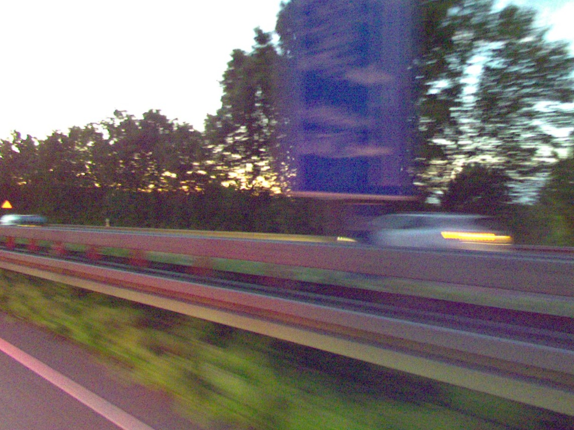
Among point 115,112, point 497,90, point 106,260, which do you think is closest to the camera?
point 106,260

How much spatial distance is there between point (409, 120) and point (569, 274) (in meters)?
9.66

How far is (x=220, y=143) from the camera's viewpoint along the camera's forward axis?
86.3 ft

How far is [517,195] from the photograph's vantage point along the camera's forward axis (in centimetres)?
1709

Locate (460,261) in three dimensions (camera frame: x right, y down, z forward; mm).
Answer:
(4322, 1135, 11466)

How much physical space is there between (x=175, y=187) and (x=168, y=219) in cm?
487

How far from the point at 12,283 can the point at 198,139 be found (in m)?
21.8

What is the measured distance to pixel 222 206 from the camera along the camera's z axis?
29027 millimetres

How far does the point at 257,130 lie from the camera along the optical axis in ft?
80.0

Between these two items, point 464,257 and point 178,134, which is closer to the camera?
point 464,257

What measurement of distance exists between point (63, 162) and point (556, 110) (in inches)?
1611

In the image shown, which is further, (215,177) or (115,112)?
(115,112)

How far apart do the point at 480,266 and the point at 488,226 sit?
3.20 feet

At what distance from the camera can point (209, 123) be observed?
27605mm

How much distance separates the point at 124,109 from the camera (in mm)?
37871

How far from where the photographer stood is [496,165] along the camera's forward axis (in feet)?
51.0

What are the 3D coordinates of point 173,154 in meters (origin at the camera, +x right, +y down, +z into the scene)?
(-7.73, -4.10, 32.92)

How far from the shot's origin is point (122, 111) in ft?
125

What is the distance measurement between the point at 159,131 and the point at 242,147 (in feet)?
38.5

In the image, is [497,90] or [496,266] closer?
[496,266]

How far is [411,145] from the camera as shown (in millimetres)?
6089

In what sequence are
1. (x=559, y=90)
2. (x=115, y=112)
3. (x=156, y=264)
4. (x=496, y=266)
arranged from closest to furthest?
(x=156, y=264), (x=496, y=266), (x=559, y=90), (x=115, y=112)

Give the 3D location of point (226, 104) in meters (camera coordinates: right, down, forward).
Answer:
(-3.41, -6.11, 26.69)
